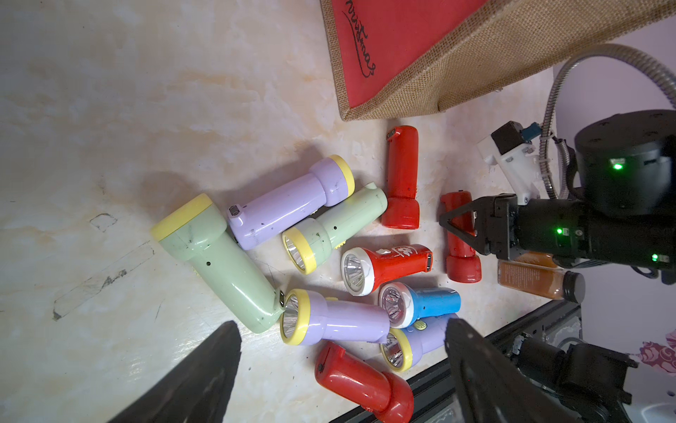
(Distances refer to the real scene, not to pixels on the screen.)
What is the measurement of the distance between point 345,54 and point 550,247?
297 mm

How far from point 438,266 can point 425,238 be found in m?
0.049

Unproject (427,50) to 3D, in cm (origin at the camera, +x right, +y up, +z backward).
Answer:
(6.7, 11.1, -18.3)

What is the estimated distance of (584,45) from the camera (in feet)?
0.724

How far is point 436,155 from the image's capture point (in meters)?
0.365

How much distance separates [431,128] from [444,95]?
4.4cm

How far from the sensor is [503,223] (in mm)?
265

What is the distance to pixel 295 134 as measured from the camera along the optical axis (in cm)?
25.5

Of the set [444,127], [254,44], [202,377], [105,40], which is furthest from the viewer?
[444,127]

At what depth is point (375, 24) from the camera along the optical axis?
0.220 m

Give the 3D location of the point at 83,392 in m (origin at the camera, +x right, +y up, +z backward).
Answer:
(-0.188, -0.129, -0.172)

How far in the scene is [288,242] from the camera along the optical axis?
23.4 centimetres

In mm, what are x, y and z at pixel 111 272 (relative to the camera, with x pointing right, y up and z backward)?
(-176, -50, -181)

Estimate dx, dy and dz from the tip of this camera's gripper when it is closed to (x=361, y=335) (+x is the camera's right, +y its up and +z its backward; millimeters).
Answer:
(22, -82, -157)

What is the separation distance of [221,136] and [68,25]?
119 millimetres

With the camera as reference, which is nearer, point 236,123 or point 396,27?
point 396,27

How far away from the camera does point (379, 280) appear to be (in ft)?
0.825

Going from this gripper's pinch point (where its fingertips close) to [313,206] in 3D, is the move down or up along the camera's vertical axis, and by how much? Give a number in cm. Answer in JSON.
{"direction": "up", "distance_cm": 4.8}

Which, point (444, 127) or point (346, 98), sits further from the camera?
point (444, 127)

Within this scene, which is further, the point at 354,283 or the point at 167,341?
the point at 354,283

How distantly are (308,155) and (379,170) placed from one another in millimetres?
99

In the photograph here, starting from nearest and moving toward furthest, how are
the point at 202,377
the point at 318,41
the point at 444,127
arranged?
1. the point at 202,377
2. the point at 318,41
3. the point at 444,127

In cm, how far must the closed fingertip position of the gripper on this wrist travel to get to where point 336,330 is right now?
15.3

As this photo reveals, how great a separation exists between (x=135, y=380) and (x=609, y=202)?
411 mm

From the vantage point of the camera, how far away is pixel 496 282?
0.434 metres

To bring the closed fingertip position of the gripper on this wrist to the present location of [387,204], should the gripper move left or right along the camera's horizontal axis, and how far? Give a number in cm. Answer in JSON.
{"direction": "right", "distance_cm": 5.6}

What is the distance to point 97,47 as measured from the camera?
0.589 ft
